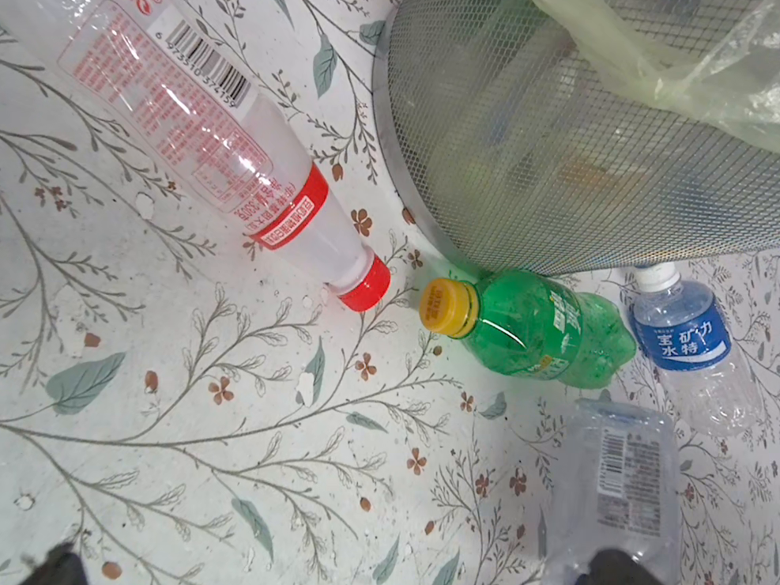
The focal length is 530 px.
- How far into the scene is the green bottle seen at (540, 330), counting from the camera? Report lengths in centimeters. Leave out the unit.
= 30.5
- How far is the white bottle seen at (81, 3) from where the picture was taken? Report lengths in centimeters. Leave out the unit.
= 18.1
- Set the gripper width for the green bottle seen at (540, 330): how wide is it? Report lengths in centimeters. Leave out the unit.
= 5.8
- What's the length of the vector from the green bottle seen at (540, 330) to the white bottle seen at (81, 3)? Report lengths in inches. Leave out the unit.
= 10.3
